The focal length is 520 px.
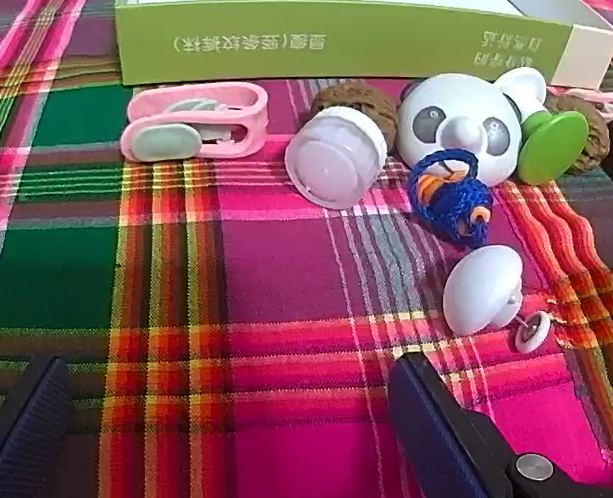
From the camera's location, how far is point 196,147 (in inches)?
6.41

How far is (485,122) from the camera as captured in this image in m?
0.17

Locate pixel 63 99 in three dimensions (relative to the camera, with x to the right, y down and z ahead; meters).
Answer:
(-0.096, -0.060, 0.186)

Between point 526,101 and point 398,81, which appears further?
point 398,81

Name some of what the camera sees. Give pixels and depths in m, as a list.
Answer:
- pink clip (197,130): 0.165 m
- white mushroom-shaped knob (481,290): 0.124 m
- white jar (337,159): 0.147 m
- panda toy (464,130): 0.163 m

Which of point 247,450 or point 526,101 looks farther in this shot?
point 526,101

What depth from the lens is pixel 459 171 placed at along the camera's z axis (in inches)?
6.22

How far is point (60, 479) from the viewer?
3.88 inches

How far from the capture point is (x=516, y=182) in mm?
181

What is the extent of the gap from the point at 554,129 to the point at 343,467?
0.418 feet

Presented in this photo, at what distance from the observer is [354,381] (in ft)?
0.41

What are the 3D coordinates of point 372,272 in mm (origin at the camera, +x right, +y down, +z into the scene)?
(19, 7, 147)

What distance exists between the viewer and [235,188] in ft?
0.53

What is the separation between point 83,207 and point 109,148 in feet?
0.09

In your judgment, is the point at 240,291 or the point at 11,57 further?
the point at 11,57

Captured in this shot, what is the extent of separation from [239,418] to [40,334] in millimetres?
56

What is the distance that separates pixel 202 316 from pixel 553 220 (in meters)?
0.12

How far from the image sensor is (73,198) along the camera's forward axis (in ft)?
0.50
